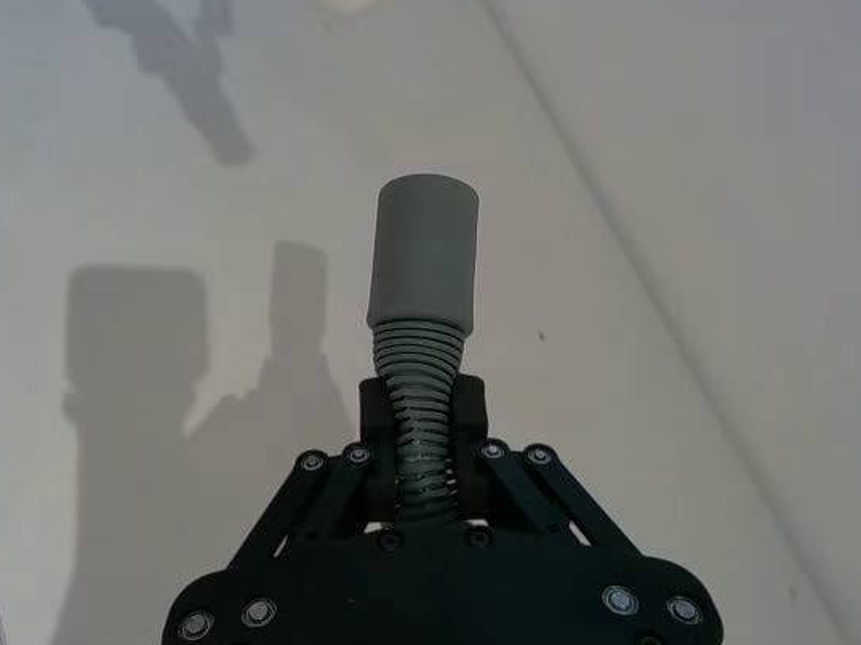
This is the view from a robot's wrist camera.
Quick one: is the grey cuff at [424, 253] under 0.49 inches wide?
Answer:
Nope
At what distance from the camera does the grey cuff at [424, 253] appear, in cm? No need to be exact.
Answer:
17 centimeters
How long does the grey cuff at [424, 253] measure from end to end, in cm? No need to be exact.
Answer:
4 centimeters
